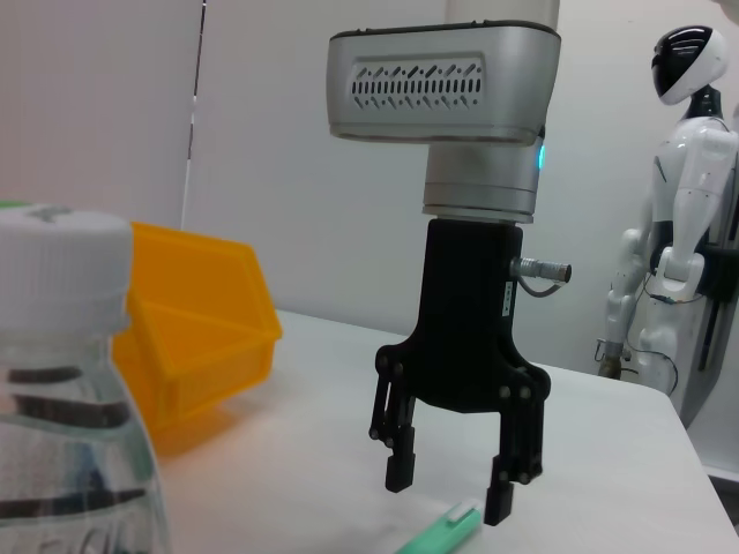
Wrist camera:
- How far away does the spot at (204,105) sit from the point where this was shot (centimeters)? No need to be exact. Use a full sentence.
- The spot at (204,105) is at a depth of 87 cm.
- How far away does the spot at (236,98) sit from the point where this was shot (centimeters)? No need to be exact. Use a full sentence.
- The spot at (236,98) is at a depth of 86 cm.
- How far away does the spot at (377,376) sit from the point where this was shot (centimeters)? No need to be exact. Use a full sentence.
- The spot at (377,376) is at a depth of 65 cm.
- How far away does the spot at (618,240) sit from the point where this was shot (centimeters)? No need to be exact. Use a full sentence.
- The spot at (618,240) is at a depth of 243 cm.
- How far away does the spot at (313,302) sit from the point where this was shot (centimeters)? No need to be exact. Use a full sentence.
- The spot at (313,302) is at a depth of 87 cm.
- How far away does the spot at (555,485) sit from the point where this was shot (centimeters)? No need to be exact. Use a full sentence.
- The spot at (555,485) is at a depth of 47 cm.
